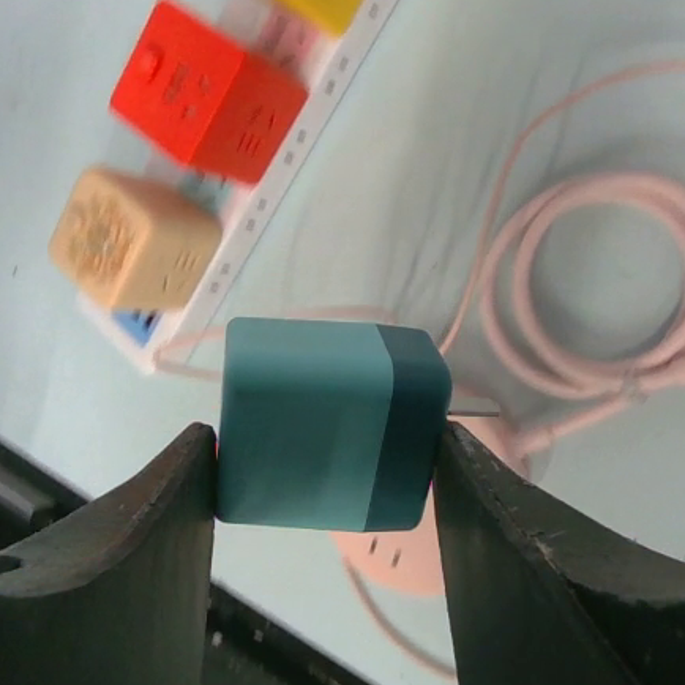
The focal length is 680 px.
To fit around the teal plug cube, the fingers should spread 1.6 inches.
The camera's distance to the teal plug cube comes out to 5.0 inches.
